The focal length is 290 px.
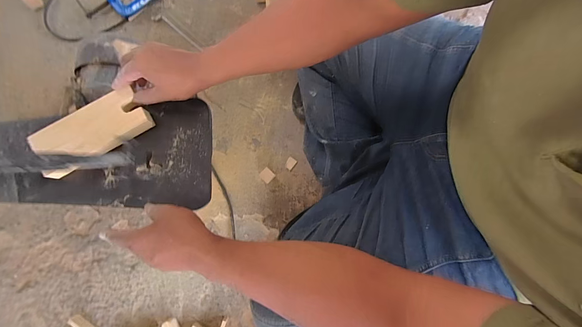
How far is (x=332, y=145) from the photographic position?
0.560 metres

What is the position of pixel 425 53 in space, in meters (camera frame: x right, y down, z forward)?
(0.214, -0.176, 0.456)

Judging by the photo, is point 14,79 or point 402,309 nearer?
point 402,309

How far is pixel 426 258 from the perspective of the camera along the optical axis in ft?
1.163

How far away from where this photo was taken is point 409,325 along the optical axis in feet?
0.849

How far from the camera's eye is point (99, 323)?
1.867 feet

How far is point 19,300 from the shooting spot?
57.5cm

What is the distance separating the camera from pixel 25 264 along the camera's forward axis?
0.591 m

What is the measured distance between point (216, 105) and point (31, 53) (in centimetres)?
47.9

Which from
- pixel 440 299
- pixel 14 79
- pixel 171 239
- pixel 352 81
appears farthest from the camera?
pixel 14 79

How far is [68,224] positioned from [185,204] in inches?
14.02

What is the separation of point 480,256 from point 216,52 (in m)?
0.424

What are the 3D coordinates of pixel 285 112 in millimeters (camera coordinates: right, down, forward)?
(-13, -119, 670)

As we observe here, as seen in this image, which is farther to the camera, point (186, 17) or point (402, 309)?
point (186, 17)

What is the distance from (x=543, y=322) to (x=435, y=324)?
75 millimetres

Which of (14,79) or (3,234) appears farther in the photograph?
(14,79)

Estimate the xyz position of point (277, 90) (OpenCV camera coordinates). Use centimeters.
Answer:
(-3.1, -17.1, 67.6)

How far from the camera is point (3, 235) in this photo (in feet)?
1.975

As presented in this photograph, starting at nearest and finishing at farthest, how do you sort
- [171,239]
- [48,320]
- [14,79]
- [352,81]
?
[171,239]
[352,81]
[48,320]
[14,79]

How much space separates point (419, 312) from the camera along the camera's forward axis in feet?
0.856

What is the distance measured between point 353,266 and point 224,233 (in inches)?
15.15

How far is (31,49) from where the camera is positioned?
0.704 meters

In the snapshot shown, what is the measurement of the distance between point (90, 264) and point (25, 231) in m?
0.162
